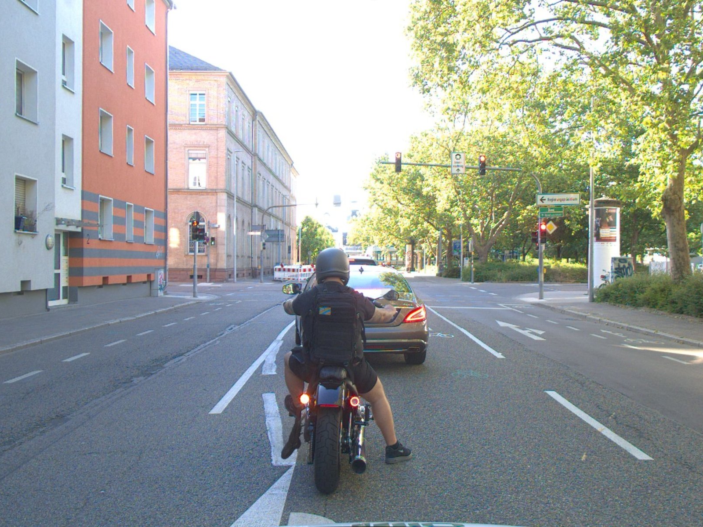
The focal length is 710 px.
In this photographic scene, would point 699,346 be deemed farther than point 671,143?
No

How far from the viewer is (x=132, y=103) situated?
2659 centimetres

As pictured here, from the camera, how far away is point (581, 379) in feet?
31.0

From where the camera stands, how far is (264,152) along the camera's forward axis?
6663cm

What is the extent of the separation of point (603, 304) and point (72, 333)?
17394mm

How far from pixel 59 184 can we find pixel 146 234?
900 cm

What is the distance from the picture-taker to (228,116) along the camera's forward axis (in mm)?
50481

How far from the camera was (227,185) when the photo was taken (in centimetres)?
4895

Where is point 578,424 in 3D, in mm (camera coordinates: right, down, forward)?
(2201, 1483, 6827)

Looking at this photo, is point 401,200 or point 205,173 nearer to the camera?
point 205,173

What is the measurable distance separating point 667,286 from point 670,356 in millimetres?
9395

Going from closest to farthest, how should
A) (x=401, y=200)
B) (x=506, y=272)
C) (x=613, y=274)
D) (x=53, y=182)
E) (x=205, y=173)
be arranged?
(x=53, y=182)
(x=613, y=274)
(x=205, y=173)
(x=506, y=272)
(x=401, y=200)

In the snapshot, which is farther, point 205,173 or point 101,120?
point 205,173

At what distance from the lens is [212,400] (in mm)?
7920

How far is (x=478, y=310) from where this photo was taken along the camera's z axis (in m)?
22.9

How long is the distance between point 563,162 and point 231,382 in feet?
151

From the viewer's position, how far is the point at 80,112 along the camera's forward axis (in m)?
21.9

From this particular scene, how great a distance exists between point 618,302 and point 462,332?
1113cm

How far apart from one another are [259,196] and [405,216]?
60.0ft

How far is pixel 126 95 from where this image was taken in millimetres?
25977

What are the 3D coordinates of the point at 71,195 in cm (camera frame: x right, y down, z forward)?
(-828, -191, 2119)

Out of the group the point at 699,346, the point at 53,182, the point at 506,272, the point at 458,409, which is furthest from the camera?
the point at 506,272

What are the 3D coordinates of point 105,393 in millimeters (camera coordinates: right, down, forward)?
(-2981, 1501, 8683)
